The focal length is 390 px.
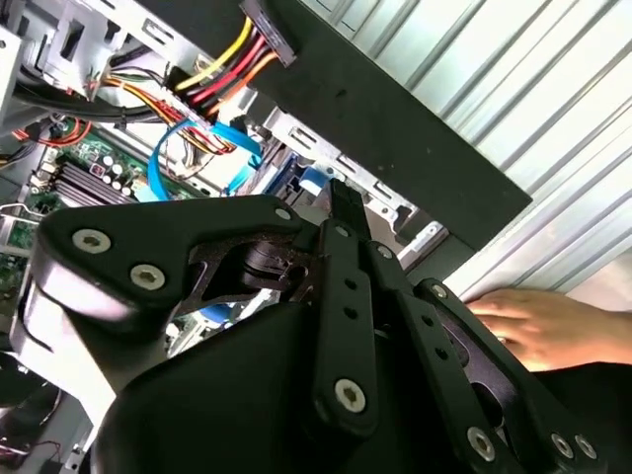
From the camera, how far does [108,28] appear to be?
0.246 m

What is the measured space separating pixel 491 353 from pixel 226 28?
141 millimetres

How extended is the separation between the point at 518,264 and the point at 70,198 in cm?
45.1

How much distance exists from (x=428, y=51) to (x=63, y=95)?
266mm

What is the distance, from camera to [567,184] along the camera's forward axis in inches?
14.51

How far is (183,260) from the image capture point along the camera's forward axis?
3.12 inches

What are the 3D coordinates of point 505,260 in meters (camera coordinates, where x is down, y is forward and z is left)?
(0.027, 0.416, -0.204)

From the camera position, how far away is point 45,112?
0.925 feet

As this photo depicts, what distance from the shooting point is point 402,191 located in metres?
0.179

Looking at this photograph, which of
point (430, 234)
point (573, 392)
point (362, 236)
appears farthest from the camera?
point (573, 392)

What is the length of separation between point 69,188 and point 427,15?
0.333 meters

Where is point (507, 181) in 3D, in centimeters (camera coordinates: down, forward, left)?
(-2.4, 17.7, -8.8)

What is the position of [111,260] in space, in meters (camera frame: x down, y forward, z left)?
(0.005, 0.070, 0.037)

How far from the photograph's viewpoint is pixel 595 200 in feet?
1.236

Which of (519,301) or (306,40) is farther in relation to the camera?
(519,301)

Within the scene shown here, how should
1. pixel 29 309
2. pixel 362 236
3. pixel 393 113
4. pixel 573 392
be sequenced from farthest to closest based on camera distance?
pixel 573 392
pixel 393 113
pixel 362 236
pixel 29 309

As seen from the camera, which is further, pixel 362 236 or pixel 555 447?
pixel 362 236

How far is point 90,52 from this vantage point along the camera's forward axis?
0.253 m

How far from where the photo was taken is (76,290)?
6.7cm

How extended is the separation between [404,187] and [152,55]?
0.243 meters

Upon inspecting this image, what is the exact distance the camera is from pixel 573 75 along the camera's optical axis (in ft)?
1.046

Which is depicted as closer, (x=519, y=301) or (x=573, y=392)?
(x=519, y=301)

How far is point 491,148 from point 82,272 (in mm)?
360
